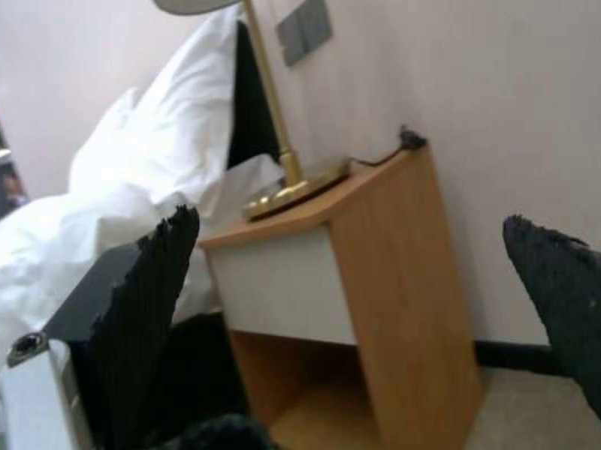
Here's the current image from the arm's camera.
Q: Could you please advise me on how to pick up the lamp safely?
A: Please unplug it first, then hold it steadily by its stem while supporting the base.
Q: Tell me if the nightstand at column 363, row 289 is nearer to the camera than 760 millimeters. (yes/no)
A: yes
Q: So how far is point column 249, row 348 from the nightstand at column 363, row 289? Measure in mm. Roughly is fine.
A: Best guess: 380 millimeters.
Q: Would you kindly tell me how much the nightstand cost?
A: Sorry, I can't tell from the photo.
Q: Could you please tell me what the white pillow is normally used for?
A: Resting one's head while sleeping.
